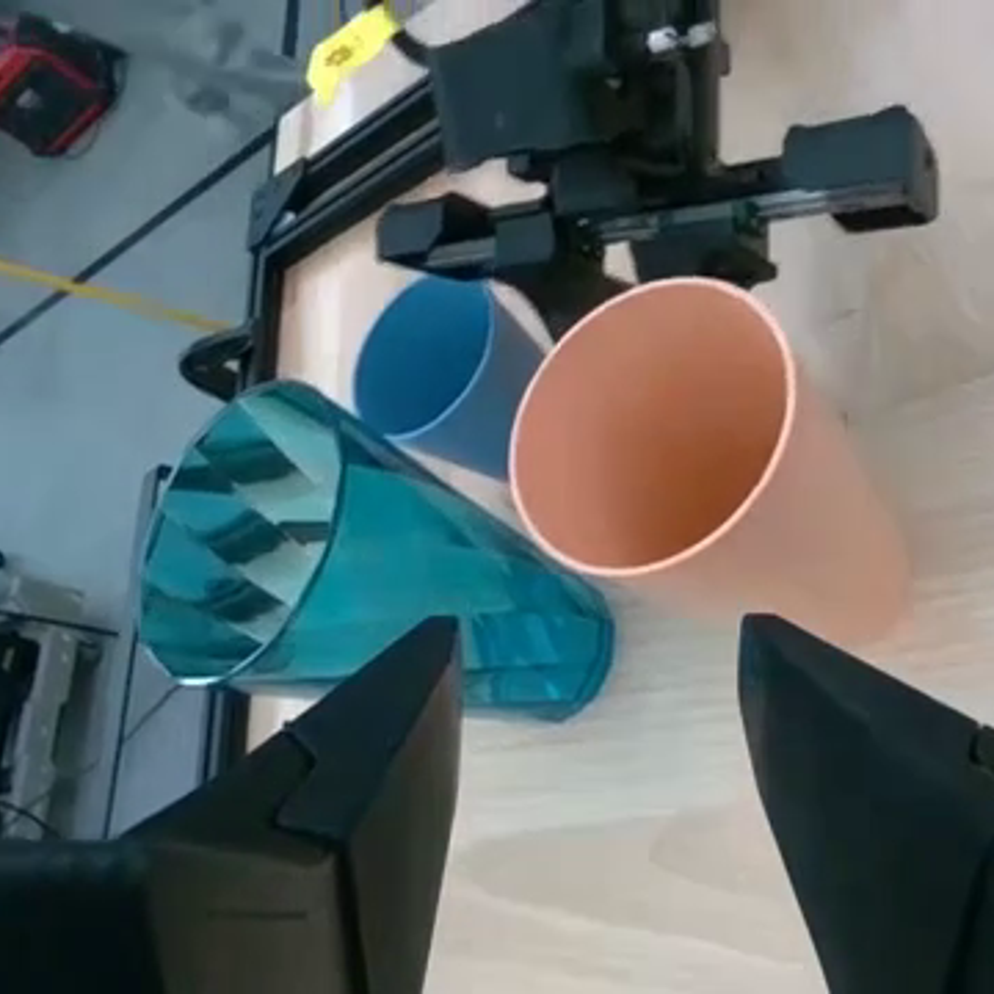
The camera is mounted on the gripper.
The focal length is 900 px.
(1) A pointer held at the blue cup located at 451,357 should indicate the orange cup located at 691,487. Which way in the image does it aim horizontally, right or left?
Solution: right
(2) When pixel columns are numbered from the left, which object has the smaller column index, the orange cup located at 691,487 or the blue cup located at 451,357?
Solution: the blue cup
